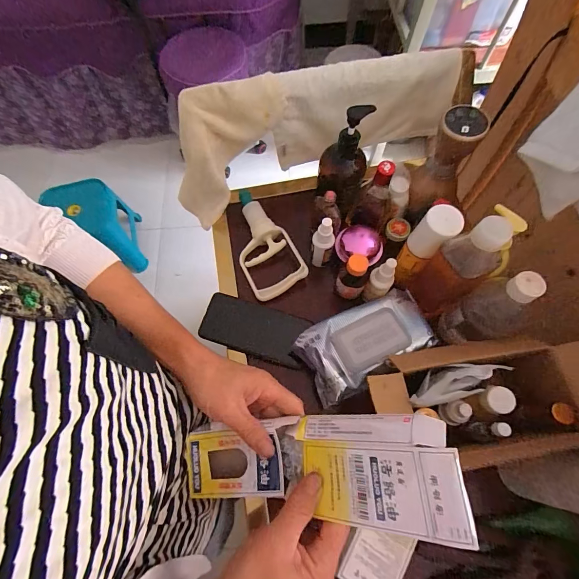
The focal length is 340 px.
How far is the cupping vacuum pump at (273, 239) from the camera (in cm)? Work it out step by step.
Opposite edges: (240, 190), (296, 283)
Real size ≈ 18.6 cm
Size in pixels = √((296 - 240)² + (283 - 190)²) = 109 px
Depth = focal length · real size / size in pixels = 340 · 18.6 / 109 = 58.0 cm
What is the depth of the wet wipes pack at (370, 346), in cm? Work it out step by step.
Opposite edges: (314, 383), (423, 317)
Real size ≈ 18.2 cm
Size in pixels = √((423 - 314)² + (383 - 317)²) = 127 px
Depth = focal length · real size / size in pixels = 340 · 18.2 / 127 = 48.7 cm
